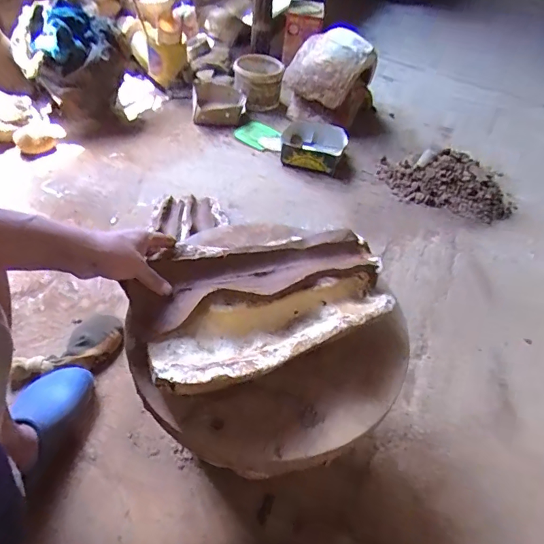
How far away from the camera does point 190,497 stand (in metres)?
0.717

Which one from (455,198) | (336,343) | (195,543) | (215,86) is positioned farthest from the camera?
(215,86)

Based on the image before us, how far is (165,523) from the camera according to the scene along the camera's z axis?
2.277 feet

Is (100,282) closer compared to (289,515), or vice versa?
(289,515)

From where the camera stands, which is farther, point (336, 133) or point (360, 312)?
point (336, 133)

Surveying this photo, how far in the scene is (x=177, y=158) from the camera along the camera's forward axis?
1.412 meters

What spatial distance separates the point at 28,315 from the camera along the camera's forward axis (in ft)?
2.999

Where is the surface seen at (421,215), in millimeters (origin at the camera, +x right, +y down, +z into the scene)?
(446, -170, 1281)

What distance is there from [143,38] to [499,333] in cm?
153.5

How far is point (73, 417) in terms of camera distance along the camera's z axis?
0.759m

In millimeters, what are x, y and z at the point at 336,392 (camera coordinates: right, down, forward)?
(84, 154, 552)

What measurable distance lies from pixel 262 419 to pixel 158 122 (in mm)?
1236

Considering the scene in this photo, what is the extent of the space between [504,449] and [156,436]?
651mm

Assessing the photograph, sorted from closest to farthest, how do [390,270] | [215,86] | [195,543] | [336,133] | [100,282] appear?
[195,543], [100,282], [390,270], [336,133], [215,86]

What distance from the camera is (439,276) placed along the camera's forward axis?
1119 mm

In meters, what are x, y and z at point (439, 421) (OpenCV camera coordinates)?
(0.332, 0.297, 0.849)

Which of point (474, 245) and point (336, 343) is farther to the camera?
point (474, 245)

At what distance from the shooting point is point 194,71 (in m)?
1.749

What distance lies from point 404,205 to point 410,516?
0.895m

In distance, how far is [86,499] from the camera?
2.314 feet

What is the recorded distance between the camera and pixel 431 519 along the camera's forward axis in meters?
0.722

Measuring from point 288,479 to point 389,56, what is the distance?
1988 mm

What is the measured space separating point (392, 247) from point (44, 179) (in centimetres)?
99.2
